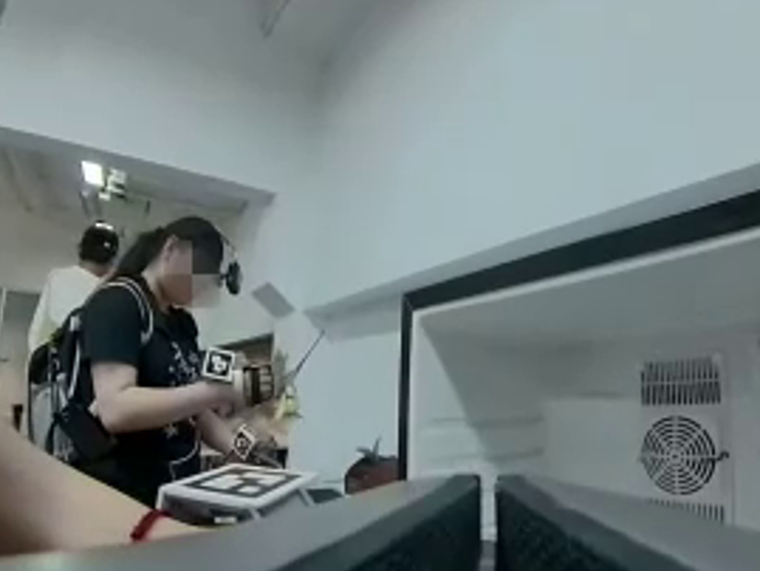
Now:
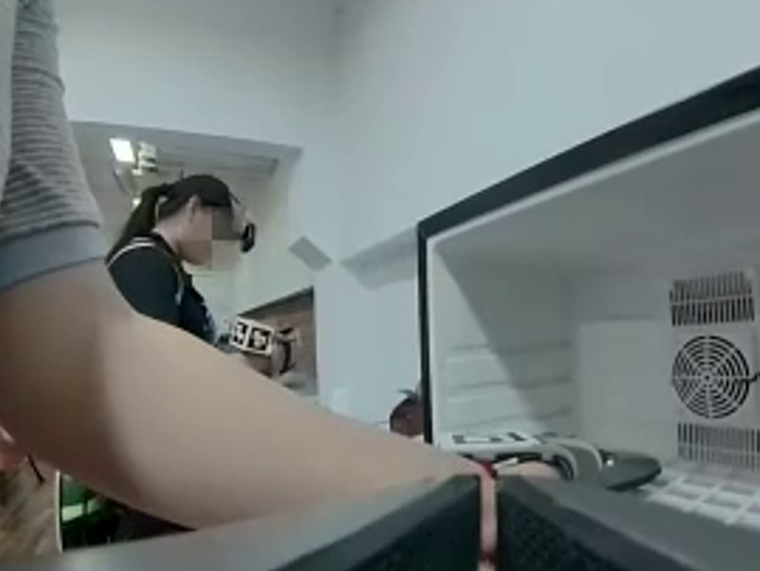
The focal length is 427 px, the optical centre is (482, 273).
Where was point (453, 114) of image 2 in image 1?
[431, 177]
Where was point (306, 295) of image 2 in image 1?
[265, 341]
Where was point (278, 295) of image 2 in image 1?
[237, 337]
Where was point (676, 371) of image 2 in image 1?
[645, 449]
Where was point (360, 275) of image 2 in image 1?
[322, 326]
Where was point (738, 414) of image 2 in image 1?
[704, 491]
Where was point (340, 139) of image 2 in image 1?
[315, 189]
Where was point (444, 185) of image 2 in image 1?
[418, 246]
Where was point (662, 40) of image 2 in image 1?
[638, 126]
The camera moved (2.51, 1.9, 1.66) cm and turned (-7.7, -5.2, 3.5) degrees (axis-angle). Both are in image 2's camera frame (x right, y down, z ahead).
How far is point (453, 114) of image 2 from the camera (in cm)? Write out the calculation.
Match in image 1: (431, 177)
Lens distortion: small
Corrected for the turn = (431, 177) rotated by (7.7, 5.2, -3.5) degrees = (461, 118)
Shift in x = 461 − 453 = 8 px, too small to triangulate
Estimated depth ≈ 135.3 cm
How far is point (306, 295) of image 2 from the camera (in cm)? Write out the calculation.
Match in image 1: (265, 341)
Lens distortion: too large to triangulate
Estimated depth ≈ 284.1 cm
